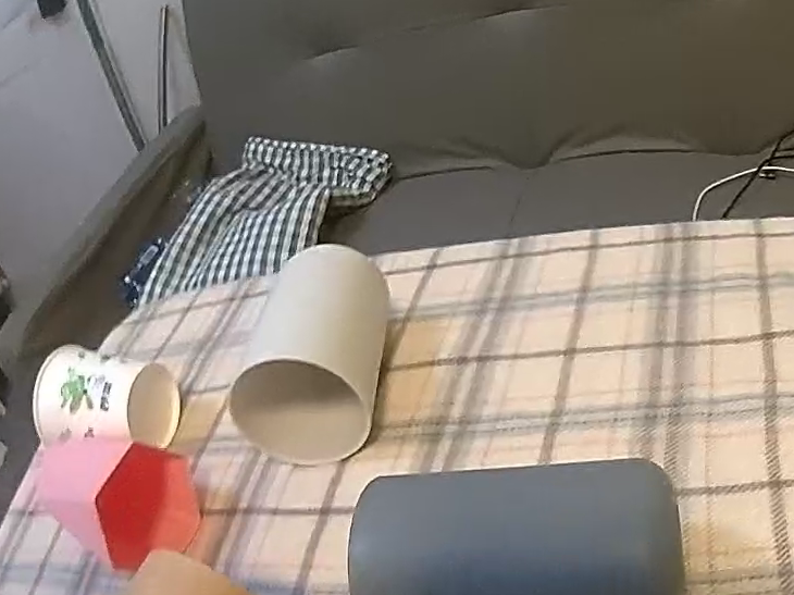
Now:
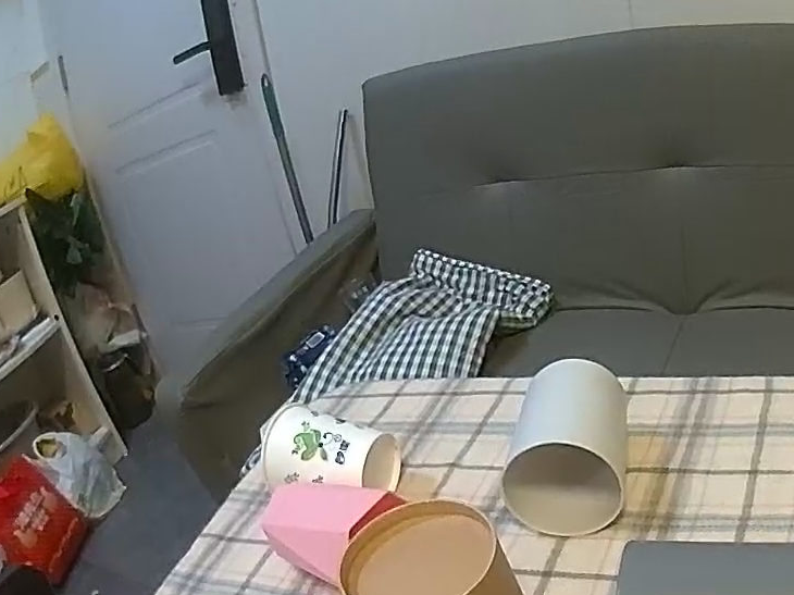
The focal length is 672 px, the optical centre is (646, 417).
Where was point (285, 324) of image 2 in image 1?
[117, 246]
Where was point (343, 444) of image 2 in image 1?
[106, 386]
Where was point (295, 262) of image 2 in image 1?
[123, 178]
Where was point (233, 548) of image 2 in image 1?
[33, 524]
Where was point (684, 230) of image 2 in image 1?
[526, 77]
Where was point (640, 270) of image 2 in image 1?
[481, 126]
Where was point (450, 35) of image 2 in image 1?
out of view
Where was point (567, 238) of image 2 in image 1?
[401, 102]
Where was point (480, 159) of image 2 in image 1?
[303, 31]
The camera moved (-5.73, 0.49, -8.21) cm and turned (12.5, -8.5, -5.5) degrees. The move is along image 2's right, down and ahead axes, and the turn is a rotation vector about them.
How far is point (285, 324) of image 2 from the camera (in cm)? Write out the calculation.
In image 1: (117, 246)
Lens distortion: too large to triangulate
Estimated depth ≈ 98.4 cm
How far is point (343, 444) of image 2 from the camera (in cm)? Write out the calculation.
In image 1: (106, 386)
Lens distortion: too large to triangulate
Estimated depth ≈ 40.2 cm
